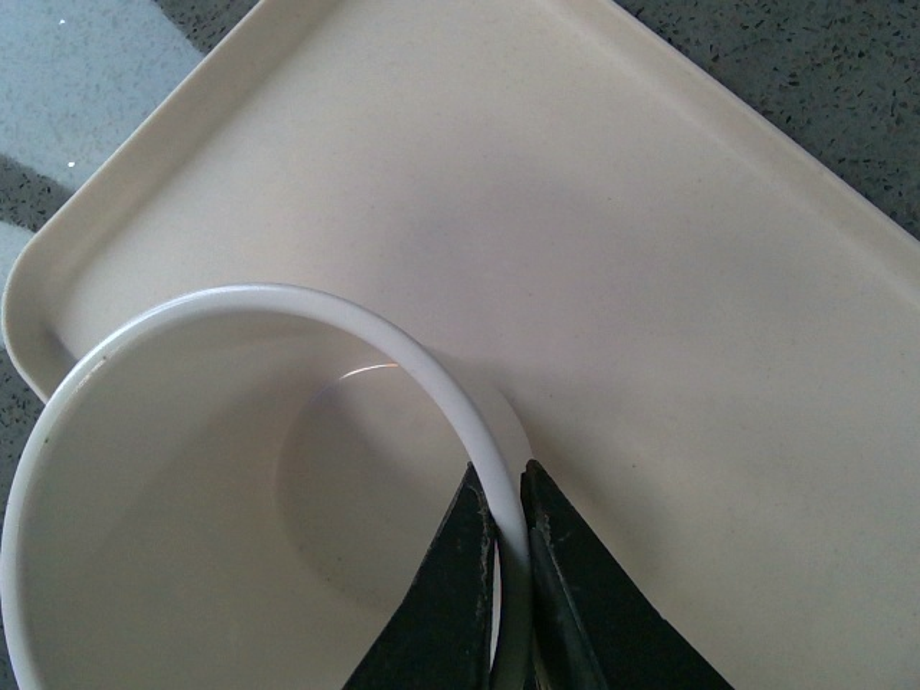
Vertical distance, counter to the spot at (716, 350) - 0.0 centimetres
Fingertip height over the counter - 7.6 centimetres
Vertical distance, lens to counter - 17.9 centimetres
